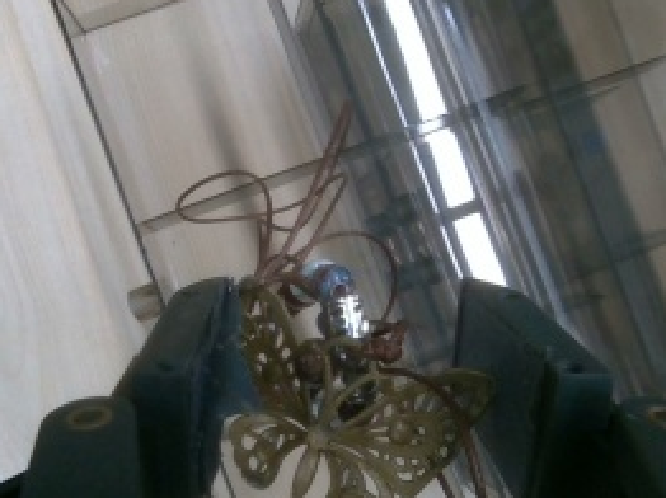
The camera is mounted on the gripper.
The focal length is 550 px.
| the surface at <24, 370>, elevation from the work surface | 0.0 cm. |
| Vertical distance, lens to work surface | 25.1 cm. |
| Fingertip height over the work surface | 14.1 cm. |
